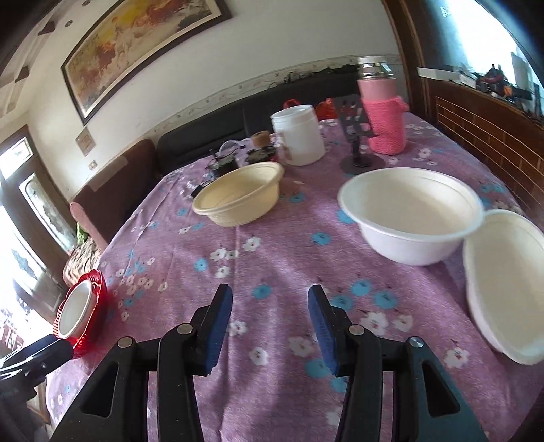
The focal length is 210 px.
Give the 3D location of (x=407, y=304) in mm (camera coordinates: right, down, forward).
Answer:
(124, 62, 150)

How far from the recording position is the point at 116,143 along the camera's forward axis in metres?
1.637

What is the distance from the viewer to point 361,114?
28.0 centimetres

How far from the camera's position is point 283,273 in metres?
0.224

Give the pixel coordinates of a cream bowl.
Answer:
[238,196]

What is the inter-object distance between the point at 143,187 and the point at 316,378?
1.806 metres

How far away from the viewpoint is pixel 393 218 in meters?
0.206

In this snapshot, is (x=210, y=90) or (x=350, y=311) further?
(x=210, y=90)

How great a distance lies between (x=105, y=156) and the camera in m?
1.726

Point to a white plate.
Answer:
(503, 281)

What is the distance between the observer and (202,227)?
0.346 m

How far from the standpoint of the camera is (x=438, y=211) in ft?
0.587

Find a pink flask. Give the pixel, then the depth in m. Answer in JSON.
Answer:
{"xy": [381, 112], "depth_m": 0.267}

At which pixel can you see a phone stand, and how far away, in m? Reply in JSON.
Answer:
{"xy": [357, 136], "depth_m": 0.294}

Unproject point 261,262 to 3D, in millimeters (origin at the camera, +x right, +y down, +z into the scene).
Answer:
(-8, 33, 247)

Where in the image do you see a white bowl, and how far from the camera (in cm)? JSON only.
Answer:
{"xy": [410, 218], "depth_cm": 19.9}

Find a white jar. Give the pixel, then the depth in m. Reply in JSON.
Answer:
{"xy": [300, 135], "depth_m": 0.349}

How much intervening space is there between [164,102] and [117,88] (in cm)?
61.0

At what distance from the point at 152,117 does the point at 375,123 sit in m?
1.952

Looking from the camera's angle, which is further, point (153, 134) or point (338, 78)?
point (153, 134)

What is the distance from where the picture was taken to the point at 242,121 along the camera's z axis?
1305 millimetres

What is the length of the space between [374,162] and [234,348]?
353 mm

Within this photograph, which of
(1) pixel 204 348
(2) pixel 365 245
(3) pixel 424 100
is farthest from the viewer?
(3) pixel 424 100
